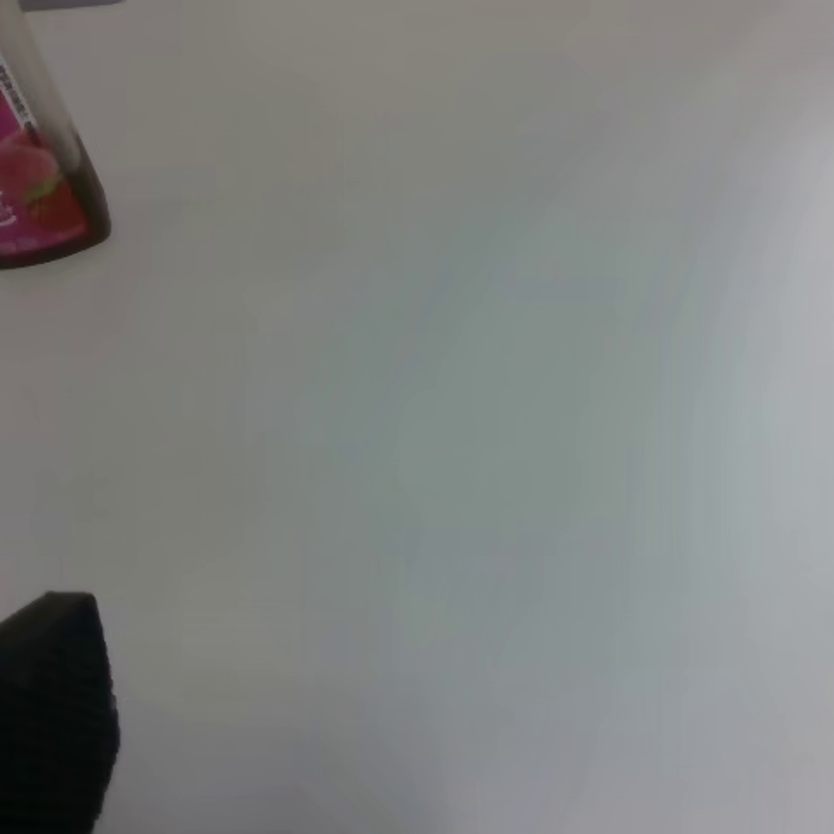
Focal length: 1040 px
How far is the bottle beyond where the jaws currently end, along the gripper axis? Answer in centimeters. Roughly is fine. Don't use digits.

Thirty-five centimetres

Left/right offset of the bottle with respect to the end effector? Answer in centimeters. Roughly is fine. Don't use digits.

Left by twenty-one centimetres

